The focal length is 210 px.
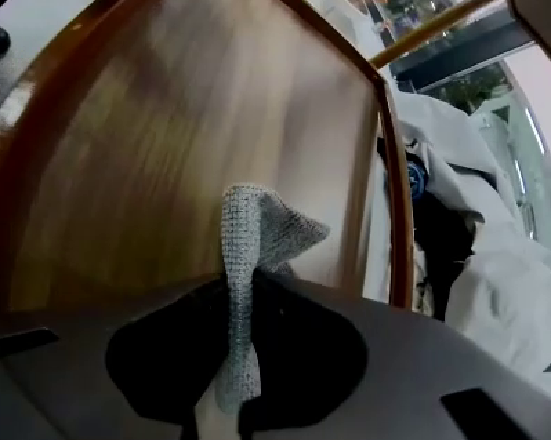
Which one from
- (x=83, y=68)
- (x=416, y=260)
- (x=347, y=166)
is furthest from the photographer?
(x=416, y=260)

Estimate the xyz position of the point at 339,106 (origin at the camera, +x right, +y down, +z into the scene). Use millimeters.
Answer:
(68, -112, 191)

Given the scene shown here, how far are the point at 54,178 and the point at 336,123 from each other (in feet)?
0.699

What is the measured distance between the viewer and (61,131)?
0.052 metres

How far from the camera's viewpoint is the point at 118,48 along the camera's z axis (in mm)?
62

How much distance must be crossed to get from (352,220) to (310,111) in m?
0.109

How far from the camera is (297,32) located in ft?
0.507

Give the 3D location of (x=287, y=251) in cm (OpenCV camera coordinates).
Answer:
(0.7, 1.7, 11.3)

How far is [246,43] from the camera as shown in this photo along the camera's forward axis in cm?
11.7

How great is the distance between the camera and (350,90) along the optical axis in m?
0.207

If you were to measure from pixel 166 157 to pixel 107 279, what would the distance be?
6.0cm

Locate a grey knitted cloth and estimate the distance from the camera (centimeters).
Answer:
[245,262], 10.2 centimeters

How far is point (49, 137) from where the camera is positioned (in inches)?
1.92

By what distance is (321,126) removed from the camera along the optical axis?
0.559ft

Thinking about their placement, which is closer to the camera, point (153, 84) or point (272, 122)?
point (153, 84)

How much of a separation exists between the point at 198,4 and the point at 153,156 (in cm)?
11.8

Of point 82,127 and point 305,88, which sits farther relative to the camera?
point 305,88

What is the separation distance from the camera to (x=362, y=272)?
21.8 centimetres
